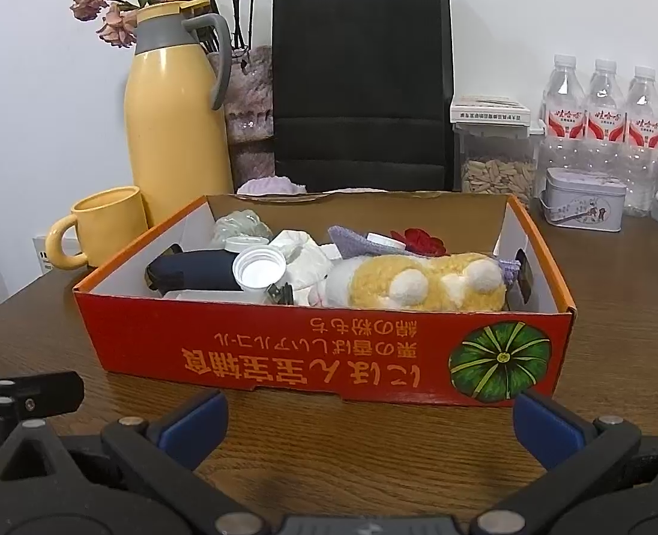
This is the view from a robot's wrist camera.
Prompt: Report the depth value at the dark navy pouch at (193, 266). Answer in a sentence.
Response: From the lens, the dark navy pouch at (193, 266) is about 34.7 cm away.

Prompt: Report the depth value at the yellow mug at (97, 230). Answer in a sentence.
Response: From the lens, the yellow mug at (97, 230) is about 48.1 cm away.

Prompt: Report the depth value at the tall yellow thermos at (176, 116). Answer in a sentence.
Response: From the lens, the tall yellow thermos at (176, 116) is about 51.2 cm away.

